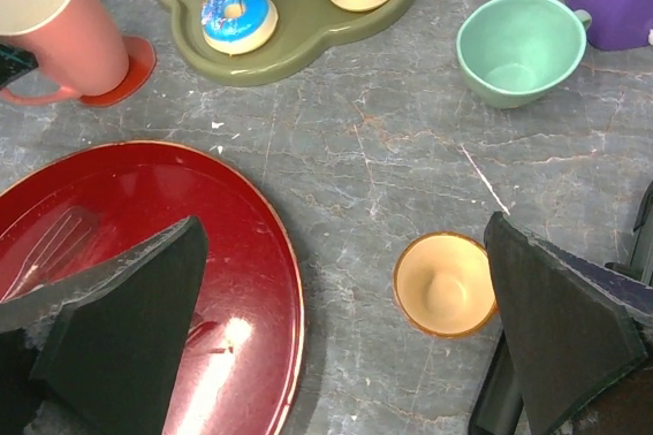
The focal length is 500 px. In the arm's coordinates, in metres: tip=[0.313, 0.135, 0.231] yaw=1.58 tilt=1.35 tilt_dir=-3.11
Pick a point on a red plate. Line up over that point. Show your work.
Red plate: at (103, 198)
Spot straight below the gripper: (383, 336)
Offset right in the image ≈ -0.230 m
Offset up in the image ≈ 0.113 m
Image right, in the arm's axes = (cos(yaw), sin(yaw)) = (cos(1.58), sin(1.58)) = (-0.009, 1.000)
Image up, in the arm's axes = (-sin(yaw), cos(yaw)) = (-1.000, -0.009)
Move = offset right × image right + offset up × image up = -0.230 × (-0.009, 1.000) + 0.113 × (-1.000, -0.009) = (-0.111, -0.231) m
Target = tip + move = (0.313, 0.135) + (-0.111, -0.231) = (0.202, -0.096) m
Length of the move = √((-0.111)² + (-0.231)²) = 0.256 m
Lined up before moving (within 0.02 m)? 0.256 ≥ 0.02, so no
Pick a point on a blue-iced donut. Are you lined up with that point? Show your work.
Blue-iced donut: at (238, 15)
Spot straight below the gripper: (383, 336)
Offset right in the image ≈ -0.120 m
Offset up in the image ≈ 0.275 m
Image right, in the arm's axes = (cos(yaw), sin(yaw)) = (cos(1.58), sin(1.58)) = (-0.009, 1.000)
Image up, in the arm's axes = (-sin(yaw), cos(yaw)) = (-1.000, -0.009)
Move = offset right × image right + offset up × image up = -0.120 × (-0.009, 1.000) + 0.275 × (-1.000, -0.009) = (-0.274, -0.122) m
Target = tip + move = (0.313, 0.135) + (-0.274, -0.122) = (0.039, 0.013) m
Length of the move = √((-0.274)² + (-0.122)²) = 0.300 m
Lined up (within 0.02 m)? 0.300 ≥ 0.02, so no
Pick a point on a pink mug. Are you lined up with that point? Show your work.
Pink mug: at (92, 61)
Spot straight below the gripper: (383, 336)
Offset right in the image ≈ -0.236 m
Offset up in the image ≈ 0.219 m
Image right, in the arm's axes = (cos(yaw), sin(yaw)) = (cos(1.58), sin(1.58)) = (-0.009, 1.000)
Image up, in the arm's axes = (-sin(yaw), cos(yaw)) = (-1.000, -0.009)
Move = offset right × image right + offset up × image up = -0.236 × (-0.009, 1.000) + 0.219 × (-1.000, -0.009) = (-0.217, -0.238) m
Target = tip + move = (0.313, 0.135) + (-0.217, -0.238) = (0.096, -0.103) m
Length of the move = √((-0.217)² + (-0.238)²) = 0.322 m
Lined up (within 0.02 m)? 0.322 ≥ 0.02, so no
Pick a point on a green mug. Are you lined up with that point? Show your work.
Green mug: at (523, 32)
Spot straight below the gripper: (383, 336)
Offset right in the image ≈ 0.122 m
Offset up in the image ≈ 0.228 m
Image right, in the arm's axes = (cos(yaw), sin(yaw)) = (cos(1.58), sin(1.58)) = (-0.009, 1.000)
Image up, in the arm's axes = (-sin(yaw), cos(yaw)) = (-1.000, -0.009)
Move = offset right × image right + offset up × image up = 0.122 × (-0.009, 1.000) + 0.228 × (-1.000, -0.009) = (-0.229, 0.120) m
Target = tip + move = (0.313, 0.135) + (-0.229, 0.120) = (0.084, 0.255) m
Length of the move = √((-0.229)² + 0.120²) = 0.259 m
Lined up (within 0.02 m)? 0.259 ≥ 0.02, so no
